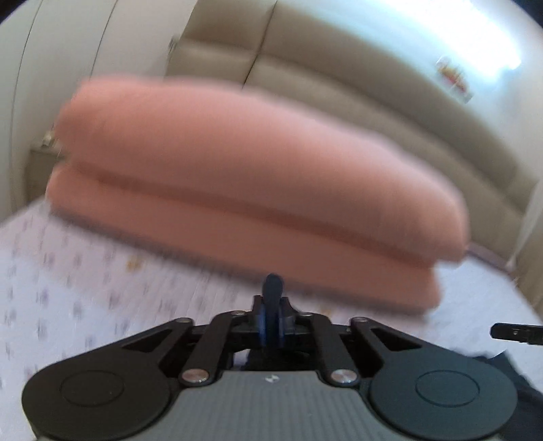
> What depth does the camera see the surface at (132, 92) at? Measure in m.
The surface at (132, 92) sits about 0.19 meters away.
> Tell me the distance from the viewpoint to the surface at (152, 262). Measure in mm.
The camera is 250 millimeters from the surface at (152, 262).
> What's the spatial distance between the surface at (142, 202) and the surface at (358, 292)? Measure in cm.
~26 centimeters
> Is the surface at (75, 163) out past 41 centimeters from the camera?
Nope
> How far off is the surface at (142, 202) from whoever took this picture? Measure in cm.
I'd say 23 centimeters.
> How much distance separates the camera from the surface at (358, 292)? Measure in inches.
12 inches from the camera.
